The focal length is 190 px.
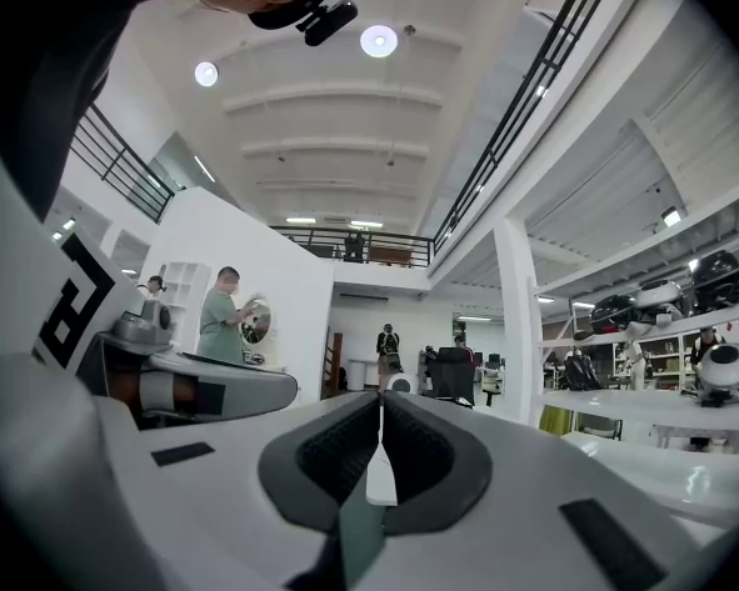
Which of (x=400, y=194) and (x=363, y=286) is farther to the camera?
(x=400, y=194)

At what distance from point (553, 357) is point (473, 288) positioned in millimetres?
4262

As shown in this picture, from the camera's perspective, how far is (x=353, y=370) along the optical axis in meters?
4.192

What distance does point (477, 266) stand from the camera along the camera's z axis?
3.033 meters

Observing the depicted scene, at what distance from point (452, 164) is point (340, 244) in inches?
117.86

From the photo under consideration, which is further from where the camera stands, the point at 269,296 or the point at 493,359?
the point at 493,359

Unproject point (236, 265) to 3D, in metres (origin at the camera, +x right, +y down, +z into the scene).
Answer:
(-1.830, -0.417, 2.333)

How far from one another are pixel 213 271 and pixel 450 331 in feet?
16.855

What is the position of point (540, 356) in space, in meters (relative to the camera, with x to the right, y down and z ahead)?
(1.292, 0.464, 1.078)

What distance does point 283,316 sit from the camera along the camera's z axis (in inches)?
86.03

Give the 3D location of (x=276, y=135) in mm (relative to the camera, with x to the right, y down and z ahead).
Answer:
(-2630, -4440, 4113)

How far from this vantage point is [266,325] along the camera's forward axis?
214.6 cm

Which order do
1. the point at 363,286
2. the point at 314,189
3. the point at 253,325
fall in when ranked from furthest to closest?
1. the point at 314,189
2. the point at 363,286
3. the point at 253,325

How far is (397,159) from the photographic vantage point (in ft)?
15.054

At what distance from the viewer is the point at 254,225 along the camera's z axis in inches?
99.15

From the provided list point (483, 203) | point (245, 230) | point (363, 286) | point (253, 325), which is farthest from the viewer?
point (363, 286)

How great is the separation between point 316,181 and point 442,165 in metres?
3.950

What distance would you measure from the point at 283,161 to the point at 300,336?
540.8cm

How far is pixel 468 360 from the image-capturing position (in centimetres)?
178.8

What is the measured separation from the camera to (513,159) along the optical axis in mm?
1169

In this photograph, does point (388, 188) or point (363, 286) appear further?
point (388, 188)

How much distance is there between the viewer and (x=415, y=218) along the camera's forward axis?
5.844 meters

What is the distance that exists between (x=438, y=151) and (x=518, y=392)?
15.887 feet
